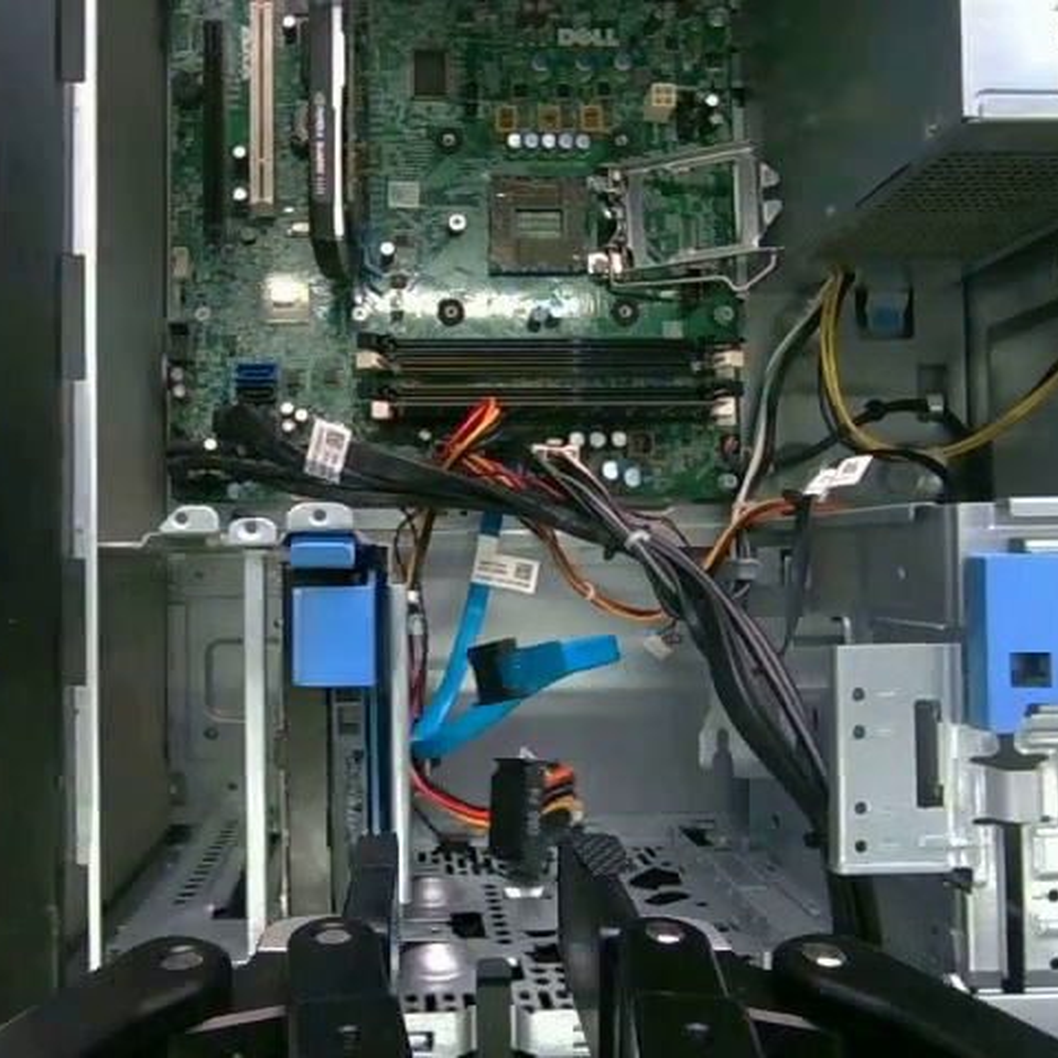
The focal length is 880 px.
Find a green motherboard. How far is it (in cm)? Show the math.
Position in the image: (444, 203)
Edge pixels: (171, 246), (748, 250)
Size in the image = √((748 − 171)² + (250 − 246)²) = 577 px
True size ≈ 24.1 cm
Depth = focal length × true size ÷ size in the image = 880 × 24.1 ÷ 577 = 36.8 cm
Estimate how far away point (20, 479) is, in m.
0.21
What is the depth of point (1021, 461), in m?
0.35
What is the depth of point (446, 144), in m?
0.38
